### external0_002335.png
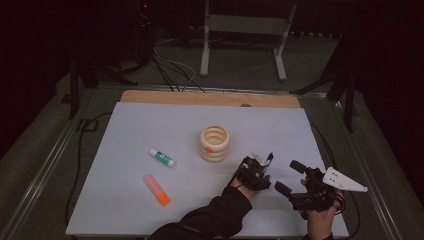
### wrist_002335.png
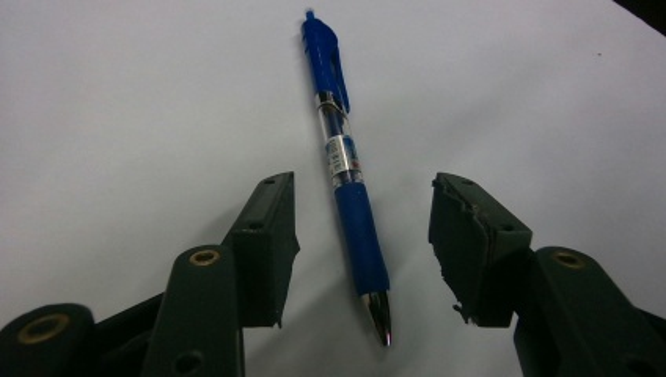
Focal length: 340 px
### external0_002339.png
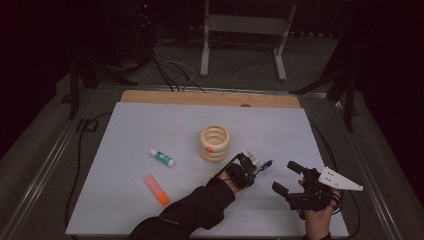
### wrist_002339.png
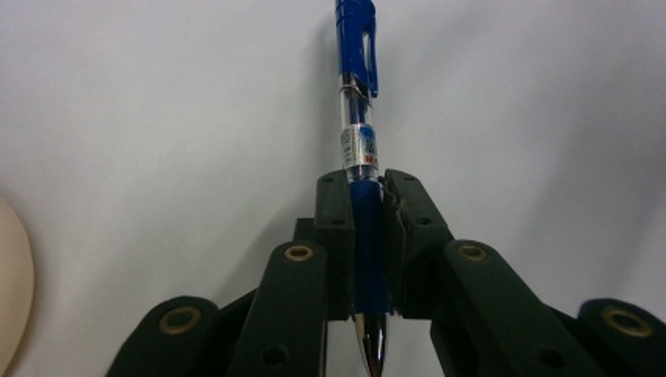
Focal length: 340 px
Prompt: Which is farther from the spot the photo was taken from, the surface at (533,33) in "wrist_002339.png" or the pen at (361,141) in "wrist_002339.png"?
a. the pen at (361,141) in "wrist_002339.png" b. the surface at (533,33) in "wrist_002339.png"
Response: b. the surface at (533,33) in "wrist_002339.png"

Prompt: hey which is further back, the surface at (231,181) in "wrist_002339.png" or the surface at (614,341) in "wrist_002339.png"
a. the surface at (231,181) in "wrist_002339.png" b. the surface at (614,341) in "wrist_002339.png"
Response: a. the surface at (231,181) in "wrist_002339.png"

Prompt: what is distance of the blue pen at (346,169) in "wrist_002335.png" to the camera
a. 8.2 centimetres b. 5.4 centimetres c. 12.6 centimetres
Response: c. 12.6 centimetres

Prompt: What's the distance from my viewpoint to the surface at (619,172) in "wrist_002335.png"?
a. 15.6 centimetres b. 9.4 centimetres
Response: a. 15.6 centimetres

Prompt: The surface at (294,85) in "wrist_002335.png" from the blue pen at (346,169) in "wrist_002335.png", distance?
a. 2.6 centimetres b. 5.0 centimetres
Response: b. 5.0 centimetres

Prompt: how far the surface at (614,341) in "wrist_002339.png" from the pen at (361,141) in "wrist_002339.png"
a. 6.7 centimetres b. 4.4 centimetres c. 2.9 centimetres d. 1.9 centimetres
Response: a. 6.7 centimetres

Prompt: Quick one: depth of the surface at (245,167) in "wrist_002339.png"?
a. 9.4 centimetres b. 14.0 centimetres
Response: b. 14.0 centimetres

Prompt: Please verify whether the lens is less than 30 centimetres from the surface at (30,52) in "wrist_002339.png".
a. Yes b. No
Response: a. Yes

